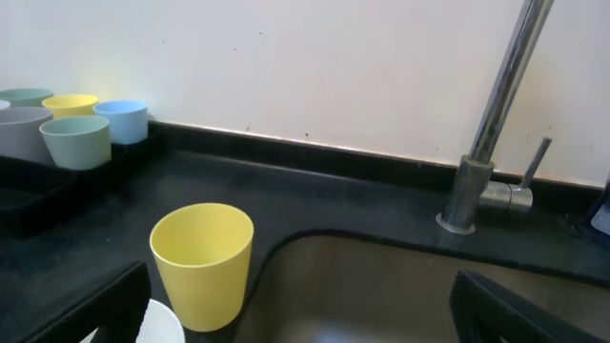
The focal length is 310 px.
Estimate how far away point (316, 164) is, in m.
0.500
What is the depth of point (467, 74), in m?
0.418
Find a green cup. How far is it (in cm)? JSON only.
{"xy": [86, 146], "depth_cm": 38.7}
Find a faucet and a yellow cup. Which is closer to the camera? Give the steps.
Faucet: at (475, 191), depth ≈ 36.1 cm
Yellow cup: at (202, 236), depth ≈ 27.0 cm
Depths: 27.0 < 36.1
Answer: yellow cup
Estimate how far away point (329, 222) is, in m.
0.387
